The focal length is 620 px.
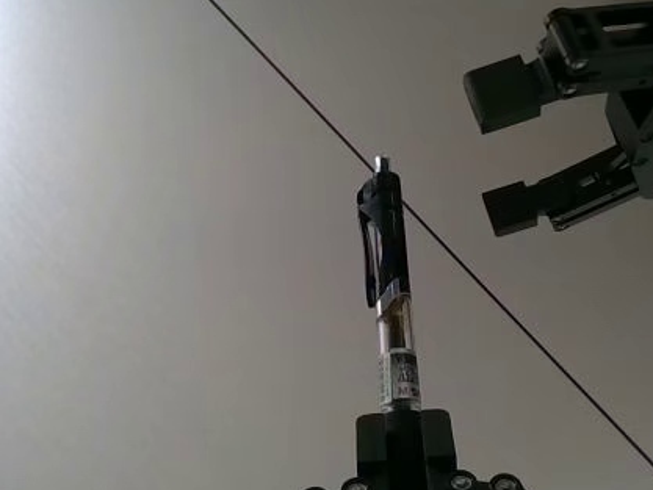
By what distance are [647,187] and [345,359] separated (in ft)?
1.309

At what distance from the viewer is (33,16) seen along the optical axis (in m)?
0.656

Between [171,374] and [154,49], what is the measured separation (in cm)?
34.4

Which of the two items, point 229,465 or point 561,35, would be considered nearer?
point 561,35

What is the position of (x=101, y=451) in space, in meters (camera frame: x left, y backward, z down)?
(0.186, -0.531, 0.171)

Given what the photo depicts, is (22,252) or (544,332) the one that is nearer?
(22,252)

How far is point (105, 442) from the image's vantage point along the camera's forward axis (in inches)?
21.00

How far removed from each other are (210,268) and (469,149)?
31.6 centimetres

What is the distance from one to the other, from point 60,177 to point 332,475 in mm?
376

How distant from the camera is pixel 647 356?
63.8cm

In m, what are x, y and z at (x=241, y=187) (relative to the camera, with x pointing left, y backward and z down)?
(0.085, -0.635, -0.059)

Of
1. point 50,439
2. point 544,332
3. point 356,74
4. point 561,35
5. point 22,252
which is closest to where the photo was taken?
point 561,35

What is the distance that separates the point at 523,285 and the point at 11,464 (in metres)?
0.496

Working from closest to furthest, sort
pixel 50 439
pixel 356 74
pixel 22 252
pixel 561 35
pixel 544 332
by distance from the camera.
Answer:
pixel 561 35 → pixel 50 439 → pixel 22 252 → pixel 544 332 → pixel 356 74

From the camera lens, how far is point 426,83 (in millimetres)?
710

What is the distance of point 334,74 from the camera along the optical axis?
0.693m

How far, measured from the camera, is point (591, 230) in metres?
0.681

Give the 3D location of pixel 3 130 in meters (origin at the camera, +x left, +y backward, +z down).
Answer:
(0.308, -0.612, -0.110)

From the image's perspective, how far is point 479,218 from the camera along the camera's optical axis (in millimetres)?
665

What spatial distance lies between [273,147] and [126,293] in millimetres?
207

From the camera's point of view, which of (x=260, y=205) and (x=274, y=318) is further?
(x=260, y=205)

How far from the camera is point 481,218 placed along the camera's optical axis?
2.182ft

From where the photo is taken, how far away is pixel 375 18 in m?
0.725
